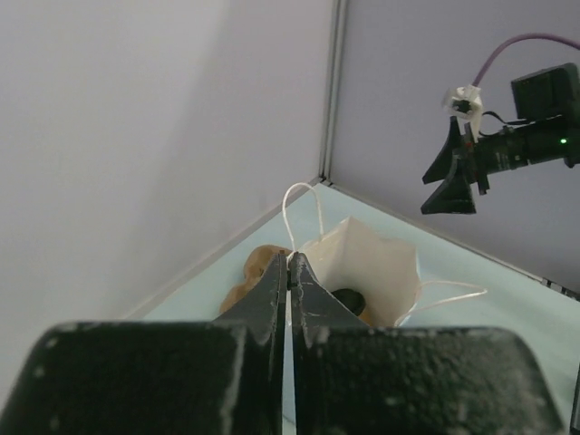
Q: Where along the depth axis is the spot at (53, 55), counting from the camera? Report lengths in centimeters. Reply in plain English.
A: The estimated depth of the spot at (53, 55) from the camera is 42.4 centimeters.
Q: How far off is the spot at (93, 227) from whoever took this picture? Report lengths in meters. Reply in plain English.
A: The z-distance from the camera to the spot at (93, 227) is 0.564 meters.
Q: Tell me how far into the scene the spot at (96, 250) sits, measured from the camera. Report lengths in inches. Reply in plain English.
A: From where the picture was taken, the spot at (96, 250) is about 23.0 inches away.
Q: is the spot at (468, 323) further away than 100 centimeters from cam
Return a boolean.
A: False
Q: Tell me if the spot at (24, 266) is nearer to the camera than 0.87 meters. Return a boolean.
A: True
